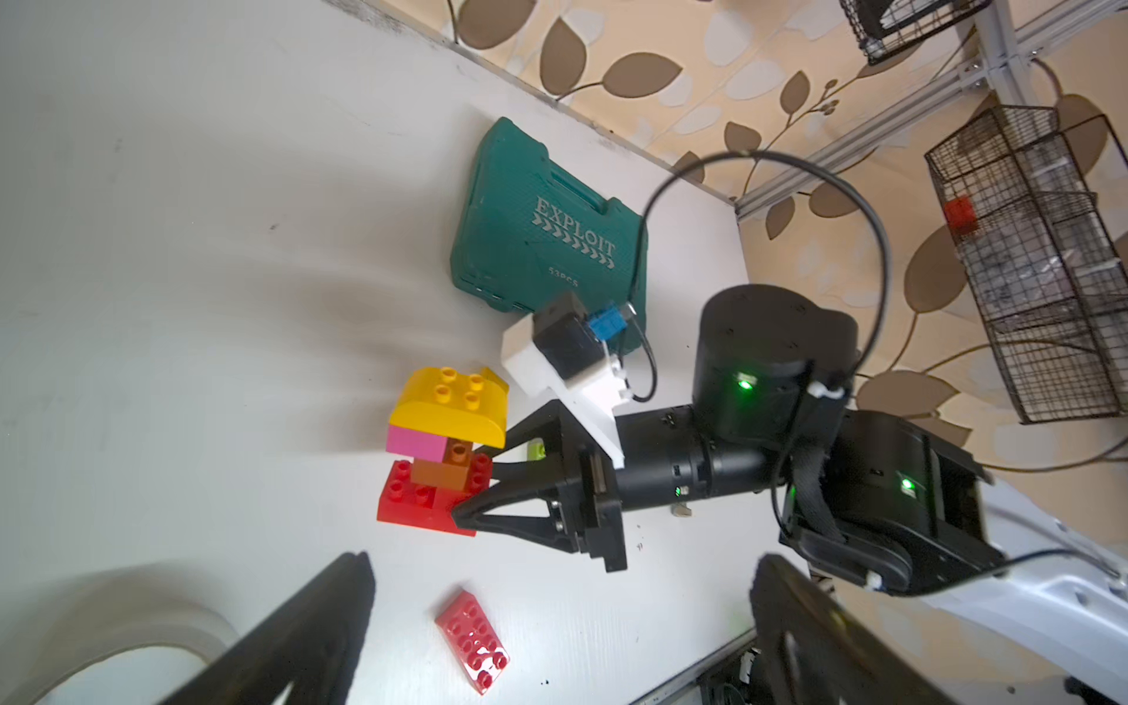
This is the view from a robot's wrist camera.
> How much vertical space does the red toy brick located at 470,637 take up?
0.8 inches
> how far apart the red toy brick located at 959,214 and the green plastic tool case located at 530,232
24.0 inches
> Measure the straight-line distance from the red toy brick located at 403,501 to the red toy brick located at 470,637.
5.7 inches
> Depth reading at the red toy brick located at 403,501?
9.8 inches
